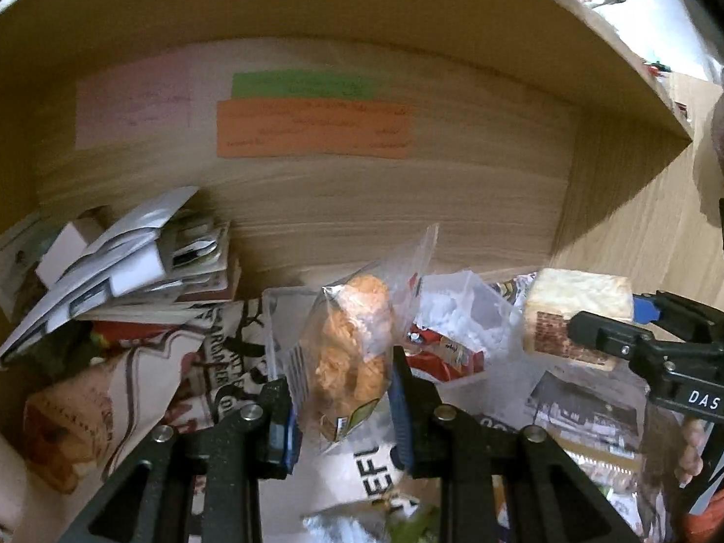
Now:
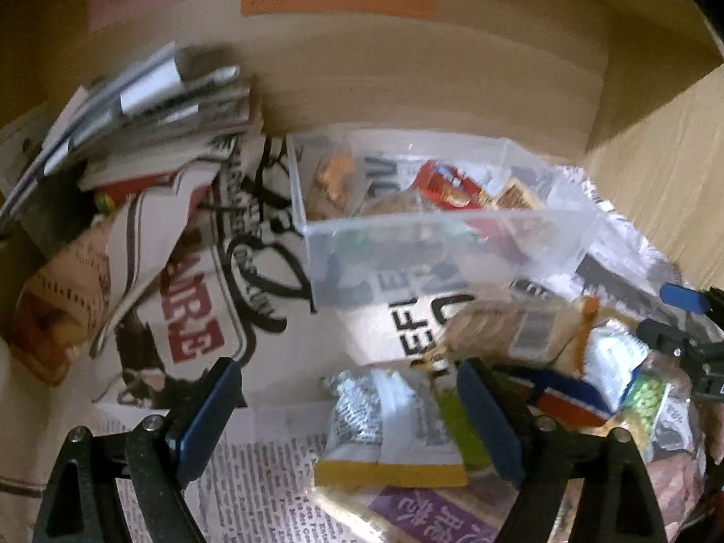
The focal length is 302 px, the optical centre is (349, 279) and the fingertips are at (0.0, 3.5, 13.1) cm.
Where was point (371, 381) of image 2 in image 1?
[337, 530]
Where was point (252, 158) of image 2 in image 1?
[232, 322]
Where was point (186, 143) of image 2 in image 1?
[172, 306]
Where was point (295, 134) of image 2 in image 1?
[270, 289]
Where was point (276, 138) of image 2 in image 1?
[252, 299]
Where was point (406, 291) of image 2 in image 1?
[369, 441]
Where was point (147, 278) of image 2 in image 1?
[148, 425]
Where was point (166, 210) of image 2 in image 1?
[160, 372]
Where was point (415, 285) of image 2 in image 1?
[376, 435]
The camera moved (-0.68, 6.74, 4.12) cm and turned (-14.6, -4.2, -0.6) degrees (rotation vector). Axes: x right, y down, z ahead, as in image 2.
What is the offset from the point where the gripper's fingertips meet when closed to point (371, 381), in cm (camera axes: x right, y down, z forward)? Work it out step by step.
Same point in image 1: (337, 530)
Lens distortion: too large to triangulate
Estimated depth ≈ 12.6 cm
Right of the camera ≈ 1.0 cm
Down from the camera ≈ 4.5 cm
Offset = (right, down, depth) - fingertips = (1.0, 4.5, 12.6) - (0.0, 3.5, 13.1) = (1.0, 1.0, -0.5) cm
Would the fingertips close on that exact spot? yes
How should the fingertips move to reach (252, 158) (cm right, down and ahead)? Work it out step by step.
Same point in image 1: (232, 322)
Lens distortion: too large to triangulate
Estimated depth ≈ 21.7 cm
Right of the camera ≈ -7.7 cm
Down from the camera ≈ -9.6 cm
Offset = (right, down, depth) - fingertips = (-7.7, -9.6, 21.7) - (0.0, 3.5, 13.1) = (-7.7, -13.1, 8.6) cm
Would the fingertips close on that exact spot? no
